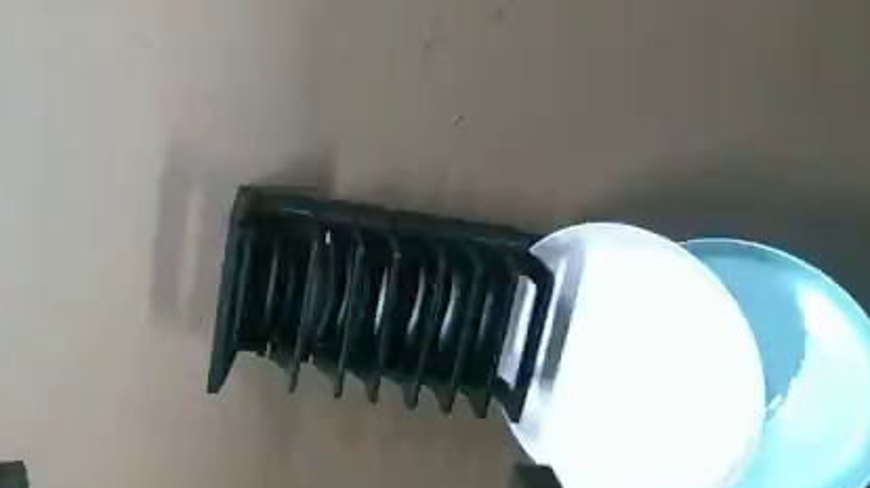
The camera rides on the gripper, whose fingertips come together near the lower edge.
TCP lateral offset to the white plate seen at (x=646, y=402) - Right by 22 cm
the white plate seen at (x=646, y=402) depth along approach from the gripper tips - 35 cm
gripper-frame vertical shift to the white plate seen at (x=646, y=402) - Down by 13 cm
